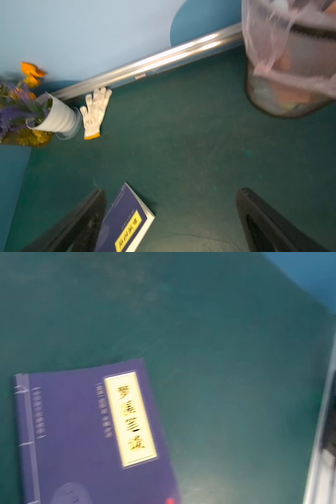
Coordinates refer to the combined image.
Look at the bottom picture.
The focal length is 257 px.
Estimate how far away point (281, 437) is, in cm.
35.4
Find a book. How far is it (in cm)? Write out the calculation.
Location: (90, 472)
Opposite edges: (21, 484), (171, 464)
Apparent size = sqrt((171 - 21)^2 + (484 - 464)^2) = 151 px
Physical size: about 13.6 cm
Depth = focal length * physical size / apparent size = 257 * 13.6 / 151 = 23.1 cm
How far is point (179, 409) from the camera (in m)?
0.302
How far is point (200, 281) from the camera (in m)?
0.411
